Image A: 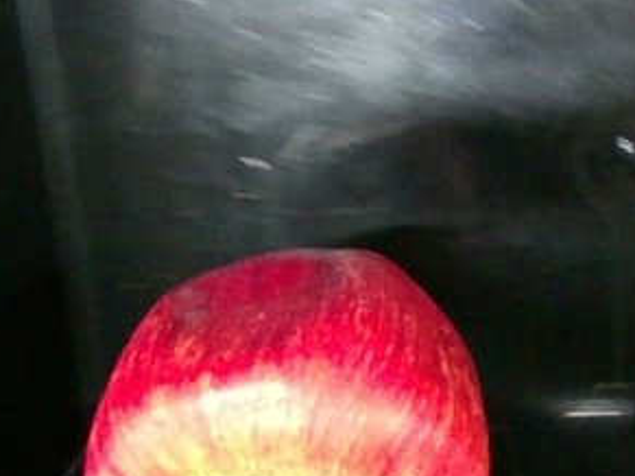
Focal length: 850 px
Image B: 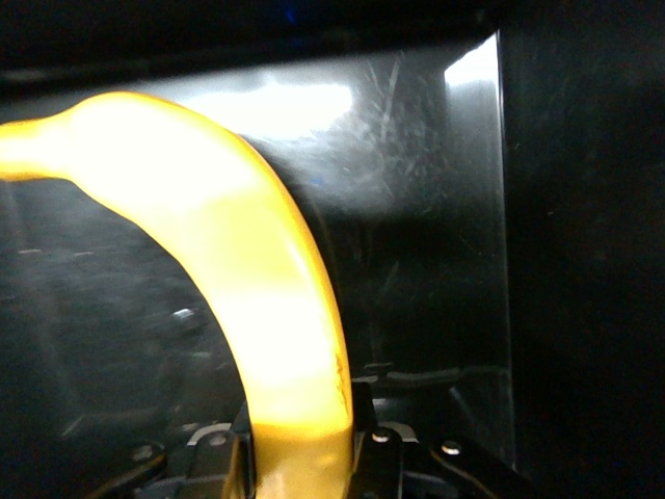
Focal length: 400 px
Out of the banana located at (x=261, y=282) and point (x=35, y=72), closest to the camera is the banana located at (x=261, y=282).
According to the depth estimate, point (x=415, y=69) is 16.5 cm from the camera.
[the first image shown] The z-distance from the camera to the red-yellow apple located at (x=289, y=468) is 12.5 cm.
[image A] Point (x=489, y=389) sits 23.1 cm from the camera.
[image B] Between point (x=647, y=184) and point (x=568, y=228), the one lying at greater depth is point (x=568, y=228).
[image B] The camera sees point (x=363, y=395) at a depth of 14.8 cm.
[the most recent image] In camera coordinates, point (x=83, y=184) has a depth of 10.7 cm.
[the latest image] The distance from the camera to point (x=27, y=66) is 15.3 cm.
